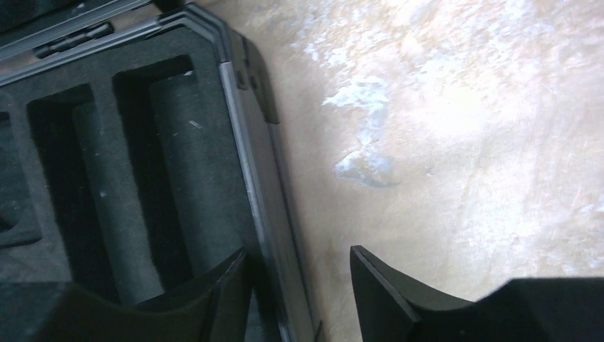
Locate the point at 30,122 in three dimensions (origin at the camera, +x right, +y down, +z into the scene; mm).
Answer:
(-133, -25, 147)

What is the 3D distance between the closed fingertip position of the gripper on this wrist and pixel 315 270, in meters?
0.040

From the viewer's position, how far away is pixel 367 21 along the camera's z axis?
156 millimetres

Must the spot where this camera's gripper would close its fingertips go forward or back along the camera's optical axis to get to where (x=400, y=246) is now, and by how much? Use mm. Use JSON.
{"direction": "forward", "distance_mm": 21}

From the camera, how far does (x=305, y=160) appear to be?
0.173 meters

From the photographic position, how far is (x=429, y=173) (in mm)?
158

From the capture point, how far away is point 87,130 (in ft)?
0.537

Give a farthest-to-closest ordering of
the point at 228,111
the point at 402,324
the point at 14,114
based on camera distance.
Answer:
the point at 14,114 → the point at 228,111 → the point at 402,324

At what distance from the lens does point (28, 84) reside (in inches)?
5.68

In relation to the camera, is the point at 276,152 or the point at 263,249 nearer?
the point at 263,249

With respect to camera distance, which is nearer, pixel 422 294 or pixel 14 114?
pixel 422 294

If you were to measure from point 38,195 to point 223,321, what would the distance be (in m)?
0.134

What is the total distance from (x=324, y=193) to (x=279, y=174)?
0.030m

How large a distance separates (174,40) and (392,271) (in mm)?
123

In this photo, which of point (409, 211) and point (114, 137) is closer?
point (114, 137)

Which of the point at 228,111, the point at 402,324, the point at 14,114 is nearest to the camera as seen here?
the point at 402,324

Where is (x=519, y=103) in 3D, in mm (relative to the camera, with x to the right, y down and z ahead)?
(100, -34, 145)

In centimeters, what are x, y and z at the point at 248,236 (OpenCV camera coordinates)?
(-2.5, 2.6, 13.1)

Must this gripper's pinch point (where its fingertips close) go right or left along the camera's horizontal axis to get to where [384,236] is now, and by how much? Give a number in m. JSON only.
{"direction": "right", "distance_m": 0.044}

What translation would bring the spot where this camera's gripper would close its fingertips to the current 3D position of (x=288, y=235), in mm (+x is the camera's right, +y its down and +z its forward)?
(-7, -6, 8)

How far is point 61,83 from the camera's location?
14.0 cm

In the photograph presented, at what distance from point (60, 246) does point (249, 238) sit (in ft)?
0.334

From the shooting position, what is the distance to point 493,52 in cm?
14.4

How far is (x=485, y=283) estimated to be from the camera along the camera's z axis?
159 mm

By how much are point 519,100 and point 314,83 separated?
0.100m

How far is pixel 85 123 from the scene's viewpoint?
0.534ft

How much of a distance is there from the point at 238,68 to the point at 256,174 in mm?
45
